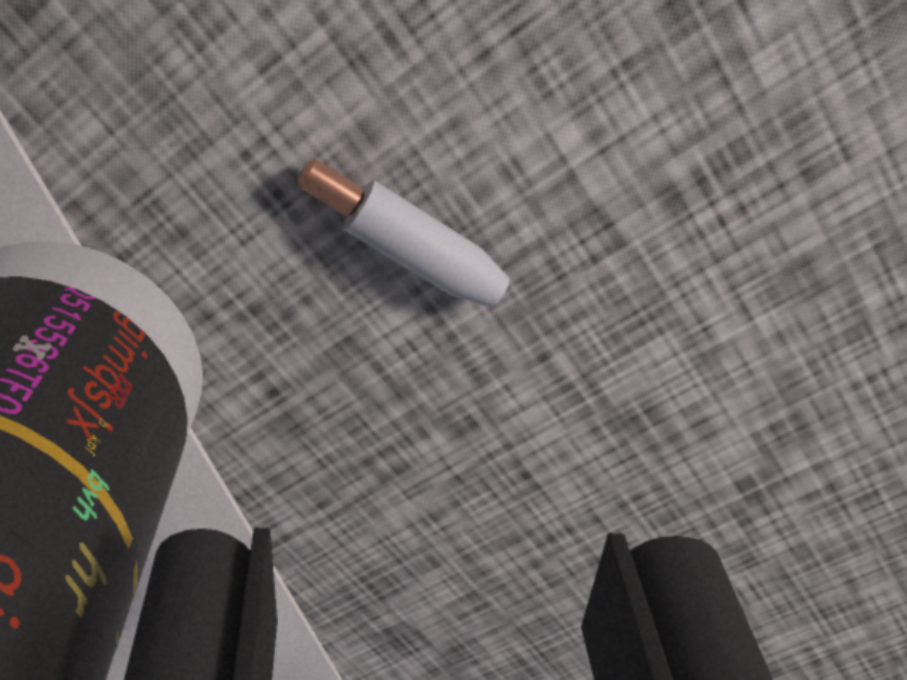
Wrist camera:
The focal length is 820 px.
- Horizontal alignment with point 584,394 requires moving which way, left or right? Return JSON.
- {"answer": "right"}
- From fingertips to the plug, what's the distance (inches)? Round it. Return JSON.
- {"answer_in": 2}
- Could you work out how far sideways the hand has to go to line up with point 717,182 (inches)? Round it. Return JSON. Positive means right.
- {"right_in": 2}
